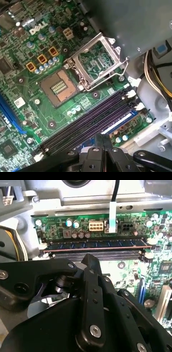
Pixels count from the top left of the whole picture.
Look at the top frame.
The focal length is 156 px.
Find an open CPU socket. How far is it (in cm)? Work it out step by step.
Location: (59, 85)
Edge pixels: (50, 75), (67, 100)
Size in pixels = √((67 − 50)² + (100 − 75)²) = 30 px
Physical size ≈ 4.0 cm
Distance = focal length × physical size / size in pixels = 156 × 4.0 / 30 = 20.8 cm
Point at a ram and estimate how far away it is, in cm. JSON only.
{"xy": [121, 122], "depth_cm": 19.6}
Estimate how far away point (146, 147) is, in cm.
24.2
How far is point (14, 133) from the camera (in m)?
0.221
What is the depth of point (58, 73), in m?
0.215
